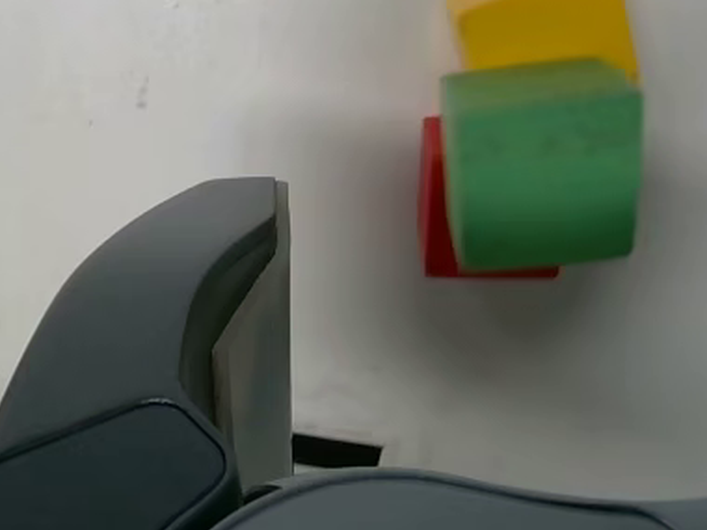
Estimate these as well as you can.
Question: Of the two, the green cube near (544, 160) and point (192, 43), which one is farther back?
Answer: Point (192, 43)

Question: Along the viewing direction, how far away is the yellow cube near (547, 10)?
Answer: 19.5 centimetres

Question: Estimate how far from the lens point (490, 80) is.
Answer: 18.9 centimetres

Question: Does point (391, 304) lie farther from the camera than point (676, 73)? Write 1 for yes and 0 for no.
Answer: 1

